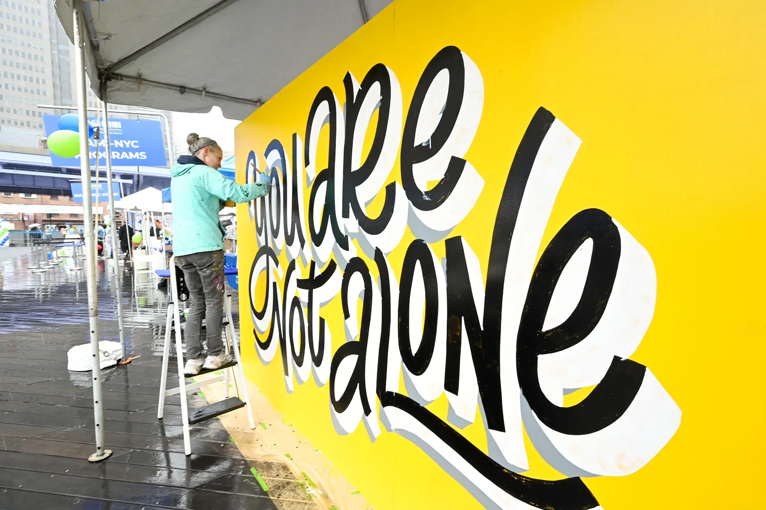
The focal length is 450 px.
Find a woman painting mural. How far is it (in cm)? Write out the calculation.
Location: (204, 243)
Edge pixels: (198, 371), (202, 137)
Size in pixels = √((202 − 198)² + (371 − 137)²) = 234 px
Real size ≈ 153.2 cm
Depth = focal length × real size / size in pixels = 450 × 153.2 / 234 = 294.6 cm
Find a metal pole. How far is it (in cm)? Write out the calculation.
Location: (90, 240)
Edge pixels: (75, 4), (100, 457)
Size in pixels = √((100 − 75)² + (457 − 4)²) = 454 px
Real size ≈ 263.5 cm
Depth = focal length × real size / size in pixels = 450 × 263.5 / 454 = 261.2 cm
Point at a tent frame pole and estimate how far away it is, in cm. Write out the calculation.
Location: (114, 233)
Edge pixels: (105, 95), (123, 359)
Size in pixels = √((123 − 105)² + (359 − 95)²) = 265 px
Real size ≈ 245.8 cm
Depth = focal length × real size / size in pixels = 450 × 245.8 / 265 = 417.4 cm
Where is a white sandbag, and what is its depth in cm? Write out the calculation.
Location: (86, 356)
Edge pixels: (68, 361), (122, 349)
Size in pixels = √((122 − 68)² + (361 − 349)²) = 55 px
Real size ≈ 49.5 cm
Depth = focal length × real size / size in pixels = 450 × 49.5 / 55 = 405.0 cm
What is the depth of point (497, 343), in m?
1.708
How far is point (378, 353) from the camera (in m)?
2.182
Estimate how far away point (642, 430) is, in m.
1.413
